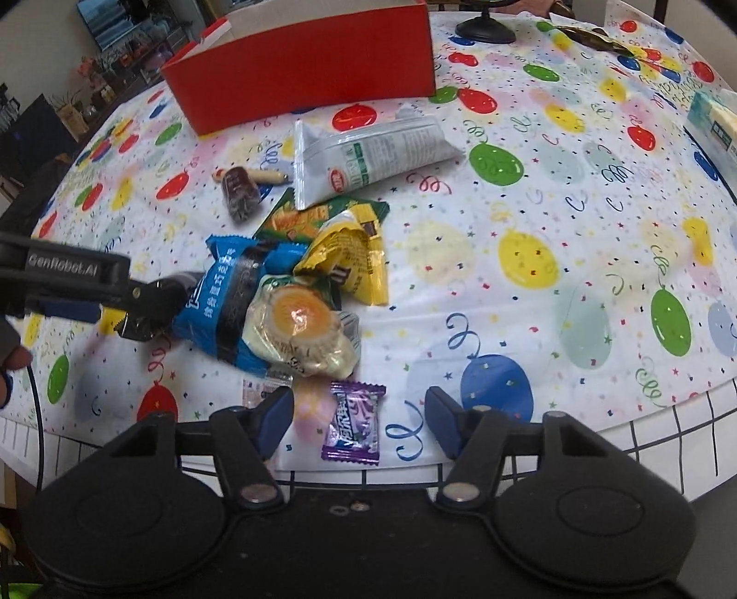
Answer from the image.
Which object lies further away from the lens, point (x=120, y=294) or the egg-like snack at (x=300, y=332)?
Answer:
The egg-like snack at (x=300, y=332).
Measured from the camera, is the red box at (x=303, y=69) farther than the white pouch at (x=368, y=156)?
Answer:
Yes.
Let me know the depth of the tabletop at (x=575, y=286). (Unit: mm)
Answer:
Roughly 179 millimeters.
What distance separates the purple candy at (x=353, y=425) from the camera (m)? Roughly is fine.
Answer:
Roughly 0.17 meters.
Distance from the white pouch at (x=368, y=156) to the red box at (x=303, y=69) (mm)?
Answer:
Roughly 151 millimeters.
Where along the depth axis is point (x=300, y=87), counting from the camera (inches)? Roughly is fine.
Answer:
Roughly 11 inches.
